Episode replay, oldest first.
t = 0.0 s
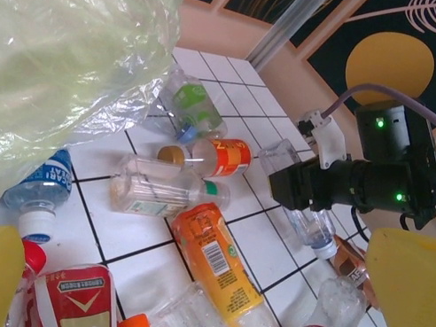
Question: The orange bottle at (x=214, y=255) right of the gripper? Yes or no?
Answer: yes

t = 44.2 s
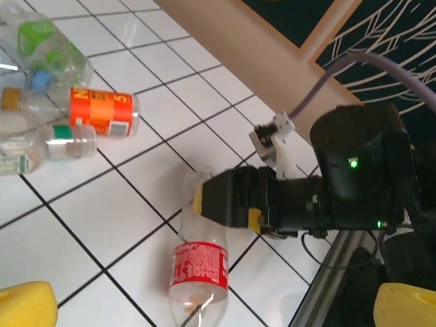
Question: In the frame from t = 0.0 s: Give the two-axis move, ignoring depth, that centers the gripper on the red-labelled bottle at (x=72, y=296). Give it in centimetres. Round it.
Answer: 9 centimeters to the left and 17 centimeters down

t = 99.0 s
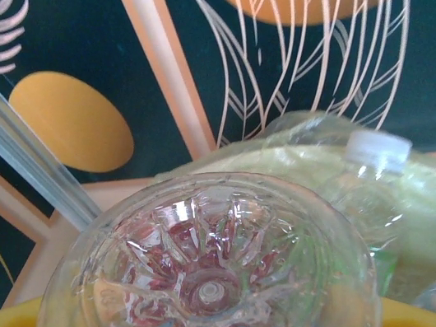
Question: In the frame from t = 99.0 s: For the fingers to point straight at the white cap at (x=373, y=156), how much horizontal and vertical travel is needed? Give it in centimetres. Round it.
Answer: 9 centimeters to the right and 0 centimeters up

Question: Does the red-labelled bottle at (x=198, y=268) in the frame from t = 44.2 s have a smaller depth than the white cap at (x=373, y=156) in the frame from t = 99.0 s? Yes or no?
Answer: no

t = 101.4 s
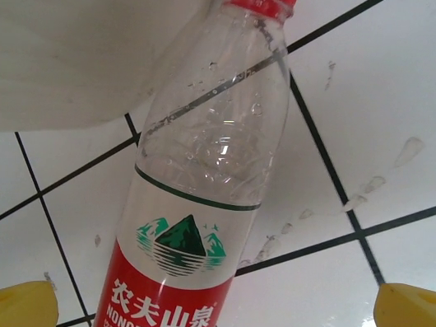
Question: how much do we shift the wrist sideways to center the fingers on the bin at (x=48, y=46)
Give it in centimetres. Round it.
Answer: 6 centimeters to the left

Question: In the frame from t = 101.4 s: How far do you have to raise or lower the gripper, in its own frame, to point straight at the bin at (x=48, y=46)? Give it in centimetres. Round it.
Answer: 6 centimeters up

